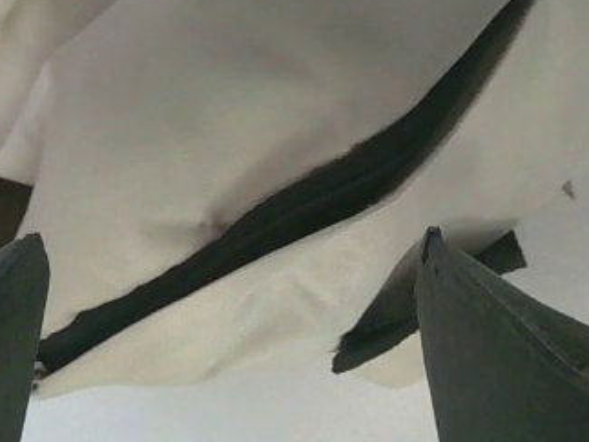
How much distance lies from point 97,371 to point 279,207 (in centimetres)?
6.9

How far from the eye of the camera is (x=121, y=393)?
0.393 m

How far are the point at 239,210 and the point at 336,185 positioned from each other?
0.077ft

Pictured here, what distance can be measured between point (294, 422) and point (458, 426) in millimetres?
229

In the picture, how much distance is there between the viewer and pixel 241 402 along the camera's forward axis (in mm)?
357

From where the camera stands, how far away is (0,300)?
0.118 m

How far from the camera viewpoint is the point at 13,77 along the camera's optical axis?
0.291 m

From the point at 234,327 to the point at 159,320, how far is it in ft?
0.069

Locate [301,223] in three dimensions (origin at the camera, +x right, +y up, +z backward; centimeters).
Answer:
(0.1, 0.0, -18.4)

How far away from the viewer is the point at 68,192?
0.187m

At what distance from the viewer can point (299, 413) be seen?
1.128ft

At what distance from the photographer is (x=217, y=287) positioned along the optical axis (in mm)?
190

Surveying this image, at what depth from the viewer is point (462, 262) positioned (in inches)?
5.21

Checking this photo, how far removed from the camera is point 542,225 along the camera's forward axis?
0.884 feet

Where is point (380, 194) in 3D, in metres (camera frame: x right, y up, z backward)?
(0.019, 0.006, -0.185)

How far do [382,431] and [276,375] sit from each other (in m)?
0.050

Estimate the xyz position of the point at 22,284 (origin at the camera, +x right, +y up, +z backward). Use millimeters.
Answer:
(-46, -10, -131)
